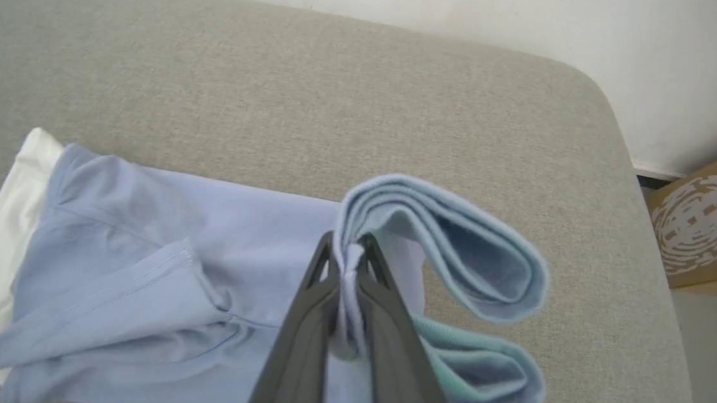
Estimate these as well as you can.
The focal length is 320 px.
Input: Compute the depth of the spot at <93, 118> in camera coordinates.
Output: Close to 27.2 cm.
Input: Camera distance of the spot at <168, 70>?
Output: It's roughly 30.8 cm from the lens.
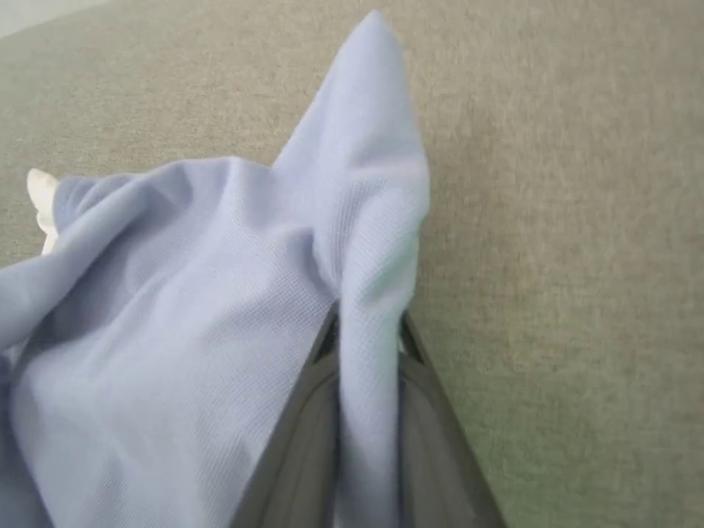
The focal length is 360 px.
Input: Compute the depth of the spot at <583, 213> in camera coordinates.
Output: Close to 14.5 cm.
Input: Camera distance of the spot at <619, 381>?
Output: It's roughly 12.4 cm from the lens.
